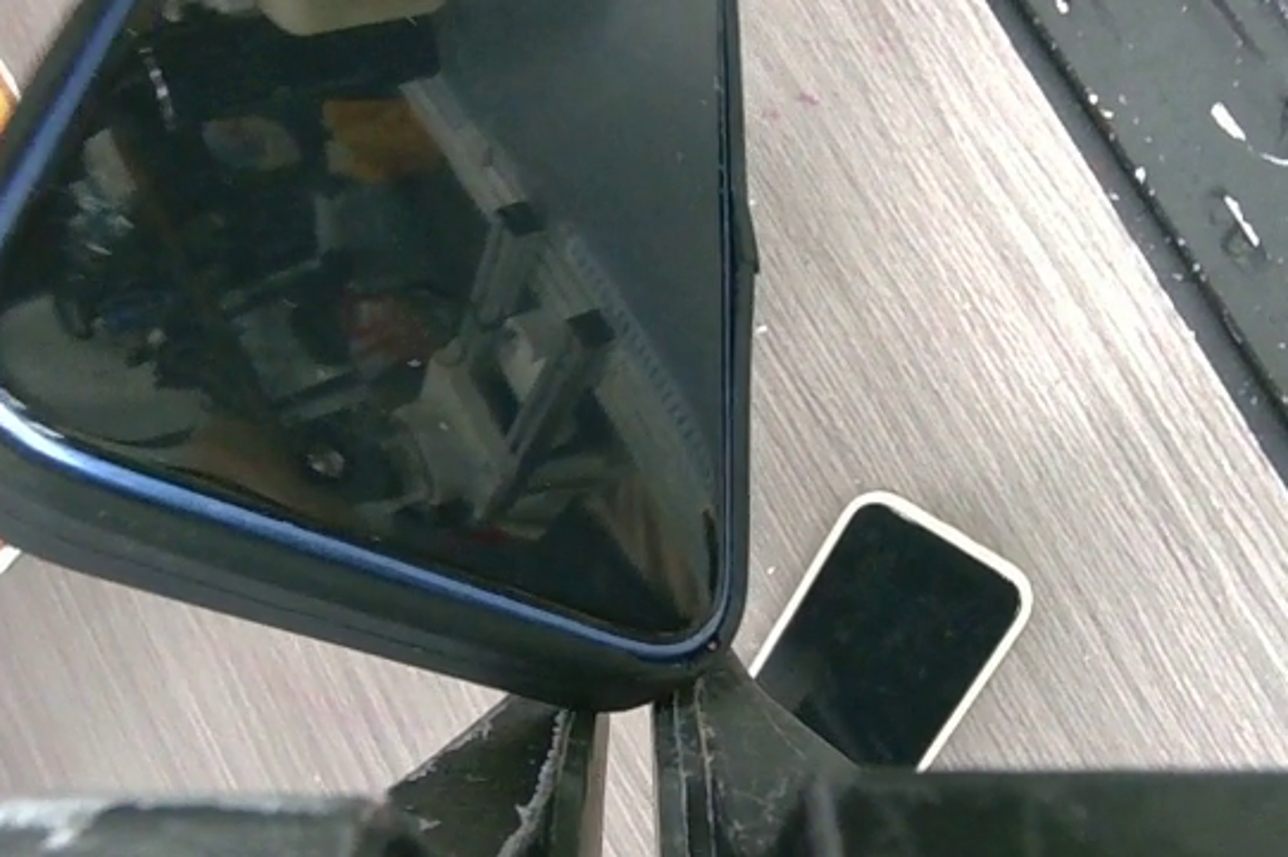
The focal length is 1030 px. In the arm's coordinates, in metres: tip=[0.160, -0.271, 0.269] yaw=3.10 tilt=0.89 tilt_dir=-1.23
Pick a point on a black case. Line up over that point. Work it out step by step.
Black case: at (370, 567)
Where the gripper would land: (944, 506)
Offset right in the picture ≈ 0.007 m, after correcting for the viewing angle (in raw pixels, the point is left of the landing spot)
Offset up in the picture ≈ 0.016 m, after correcting for the viewing angle (in raw pixels, the point is below the landing spot)
Picture right, in the arm's axes = (cos(yaw), sin(yaw)) = (cos(3.10), sin(3.10)) = (-0.999, 0.042)
Picture up, in the arm's axes = (-sin(yaw), cos(yaw)) = (-0.042, -0.999)
Move = offset right · picture right + offset up · picture up = 0.007 · (-0.999, 0.042) + 0.016 · (-0.042, -0.999) = (-0.008, -0.016) m
Goal = tip + move = (0.160, -0.271) + (-0.008, -0.016) = (0.152, -0.287) m
Distance to move = √((-0.008)² + (-0.016)²) = 0.018 m
Lined up before moving (within 0.02 m)? 0.018 < 0.02, so yes
